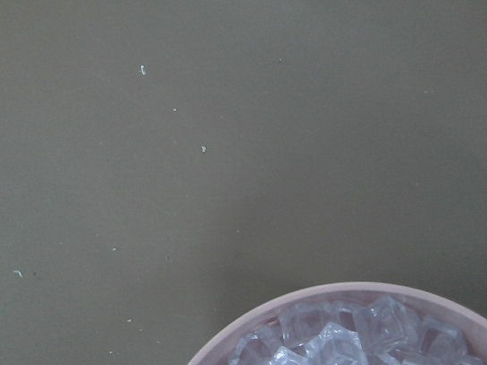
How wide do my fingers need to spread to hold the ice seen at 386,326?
1.1in
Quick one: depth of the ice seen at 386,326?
8.6in
